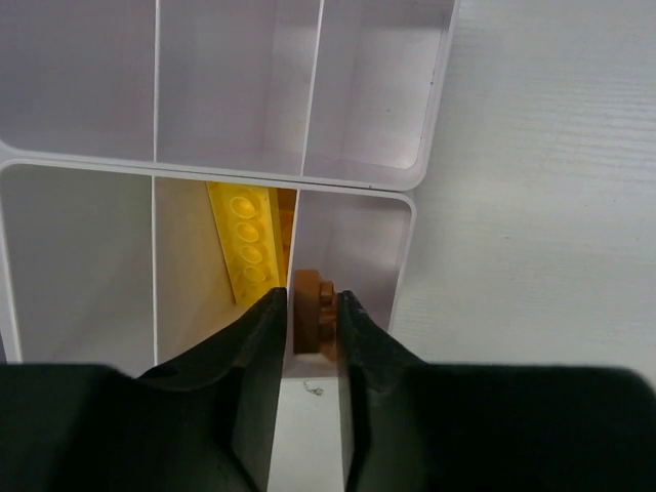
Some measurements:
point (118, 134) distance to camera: 0.180 metres
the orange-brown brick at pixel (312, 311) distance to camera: 0.140 metres
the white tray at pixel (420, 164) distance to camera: 0.187 metres
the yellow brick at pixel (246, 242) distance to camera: 0.210 metres
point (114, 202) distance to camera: 0.194 metres
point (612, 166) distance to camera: 0.214 metres
